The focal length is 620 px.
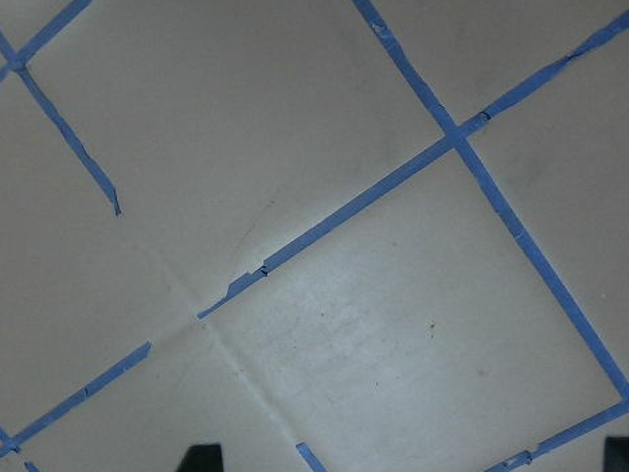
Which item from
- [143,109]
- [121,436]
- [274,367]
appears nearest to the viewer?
[143,109]

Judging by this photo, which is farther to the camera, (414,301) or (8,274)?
(8,274)

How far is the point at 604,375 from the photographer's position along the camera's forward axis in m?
0.456

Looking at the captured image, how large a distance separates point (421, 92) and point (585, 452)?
1.006ft

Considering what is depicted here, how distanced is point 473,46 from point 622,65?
0.099 meters

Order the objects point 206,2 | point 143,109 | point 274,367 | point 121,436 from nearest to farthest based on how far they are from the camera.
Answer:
point 206,2 < point 143,109 < point 274,367 < point 121,436

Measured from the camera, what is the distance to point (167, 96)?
1.550 ft

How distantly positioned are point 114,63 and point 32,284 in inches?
7.99

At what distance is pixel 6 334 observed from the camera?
22.27 inches

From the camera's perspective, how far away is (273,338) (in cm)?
50.9

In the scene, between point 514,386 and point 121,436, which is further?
point 121,436

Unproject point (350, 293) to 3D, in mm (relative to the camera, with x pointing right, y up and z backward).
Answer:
(28, -45, -484)

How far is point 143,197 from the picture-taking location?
50.0 centimetres

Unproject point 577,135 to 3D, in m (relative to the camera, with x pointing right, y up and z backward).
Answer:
(0.180, 0.069, -0.415)

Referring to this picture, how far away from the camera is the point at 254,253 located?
492 millimetres

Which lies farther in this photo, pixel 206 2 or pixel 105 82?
pixel 105 82

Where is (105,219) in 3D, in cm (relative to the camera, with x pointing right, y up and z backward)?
(-16.6, 1.3, -51.3)

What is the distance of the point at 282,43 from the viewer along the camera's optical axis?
443 millimetres

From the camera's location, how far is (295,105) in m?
0.453

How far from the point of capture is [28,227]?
53.0 cm

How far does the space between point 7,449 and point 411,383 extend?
0.386m

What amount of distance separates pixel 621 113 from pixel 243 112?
26.4 cm

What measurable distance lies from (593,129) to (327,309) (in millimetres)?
236
